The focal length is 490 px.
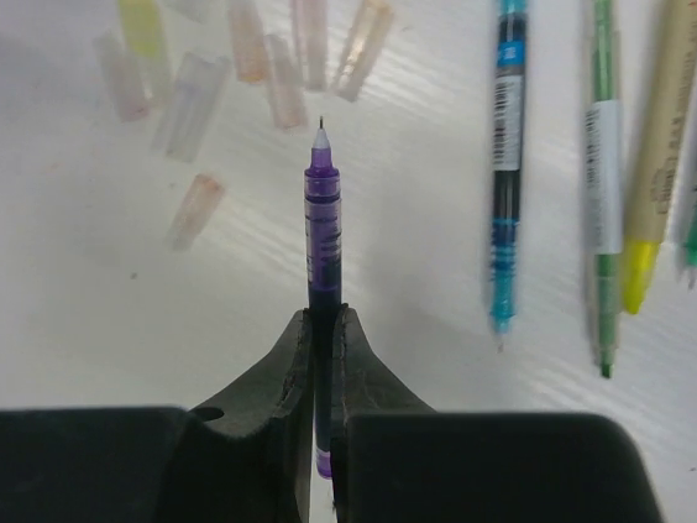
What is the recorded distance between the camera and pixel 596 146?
0.156 metres

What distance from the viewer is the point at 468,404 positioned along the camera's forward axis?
18.4 centimetres

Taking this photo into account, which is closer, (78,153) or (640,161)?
(640,161)

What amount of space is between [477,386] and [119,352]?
0.156 m

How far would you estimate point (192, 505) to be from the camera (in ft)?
0.128

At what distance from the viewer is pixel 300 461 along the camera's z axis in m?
0.081

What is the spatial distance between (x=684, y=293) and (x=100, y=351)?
0.233 m

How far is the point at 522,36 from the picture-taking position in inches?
5.99

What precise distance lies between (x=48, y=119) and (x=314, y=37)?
0.121 meters

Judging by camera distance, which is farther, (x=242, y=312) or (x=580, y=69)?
(x=242, y=312)

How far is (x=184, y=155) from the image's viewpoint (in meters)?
0.193

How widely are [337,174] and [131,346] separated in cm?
14.1

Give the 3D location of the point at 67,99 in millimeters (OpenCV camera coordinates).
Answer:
(-117, -68, 200)

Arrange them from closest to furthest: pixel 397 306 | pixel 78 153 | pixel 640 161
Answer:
pixel 640 161 < pixel 397 306 < pixel 78 153

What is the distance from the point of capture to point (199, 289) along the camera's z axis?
202 mm

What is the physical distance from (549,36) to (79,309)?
21.8cm

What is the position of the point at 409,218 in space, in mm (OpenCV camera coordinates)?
(22, -16, 176)

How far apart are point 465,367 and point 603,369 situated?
0.153 feet

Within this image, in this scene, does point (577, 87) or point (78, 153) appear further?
point (78, 153)

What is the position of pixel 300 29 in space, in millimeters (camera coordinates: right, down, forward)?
(-17, -83, 173)

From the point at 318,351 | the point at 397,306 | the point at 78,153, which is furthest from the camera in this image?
the point at 78,153

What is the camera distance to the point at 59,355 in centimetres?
22.6

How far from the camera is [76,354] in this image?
22.4 cm
